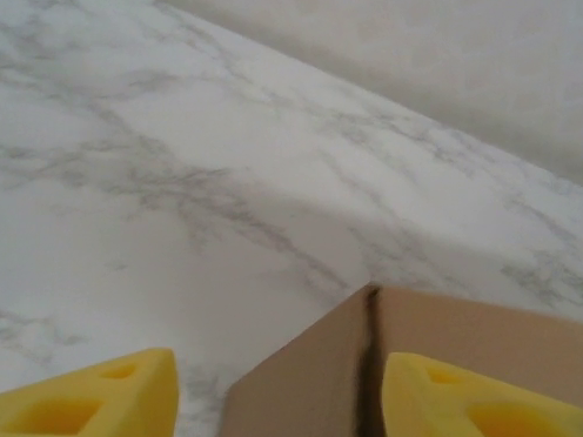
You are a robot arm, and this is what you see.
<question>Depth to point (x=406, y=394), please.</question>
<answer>Roughly 3.2 inches.</answer>
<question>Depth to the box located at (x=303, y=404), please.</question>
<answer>Roughly 6.4 inches.</answer>
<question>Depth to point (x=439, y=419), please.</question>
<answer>Roughly 2.6 inches.</answer>
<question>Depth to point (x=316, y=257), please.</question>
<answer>Roughly 13.7 inches.</answer>
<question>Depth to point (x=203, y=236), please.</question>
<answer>Roughly 12.6 inches.</answer>
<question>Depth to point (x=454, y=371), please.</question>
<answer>Roughly 3.2 inches.</answer>
